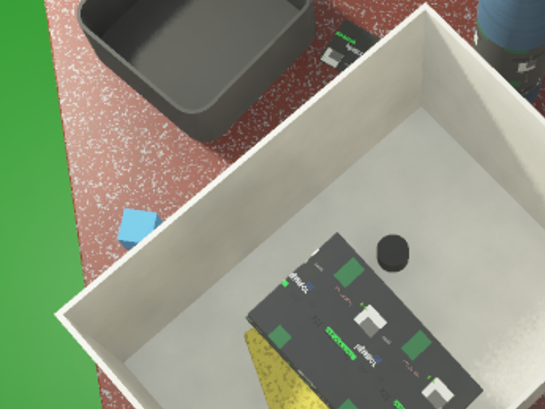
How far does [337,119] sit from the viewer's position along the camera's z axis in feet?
3.513

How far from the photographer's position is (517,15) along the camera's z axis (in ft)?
3.355

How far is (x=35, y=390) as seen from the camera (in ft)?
6.335

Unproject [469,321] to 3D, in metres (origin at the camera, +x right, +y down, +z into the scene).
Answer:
(0.191, 0.114, 1.148)

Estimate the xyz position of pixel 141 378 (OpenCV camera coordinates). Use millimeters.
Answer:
(-124, 166, 1165)

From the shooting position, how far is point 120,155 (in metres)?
1.240

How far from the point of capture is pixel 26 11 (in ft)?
7.006

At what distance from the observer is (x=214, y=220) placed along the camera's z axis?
3.431 feet

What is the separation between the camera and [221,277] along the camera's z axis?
46.66 inches

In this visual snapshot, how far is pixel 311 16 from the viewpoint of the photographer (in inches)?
47.77

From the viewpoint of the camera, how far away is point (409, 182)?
47.14 inches

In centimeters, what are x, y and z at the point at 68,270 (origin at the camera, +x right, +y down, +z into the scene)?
(-32.6, 10.8, 198.5)
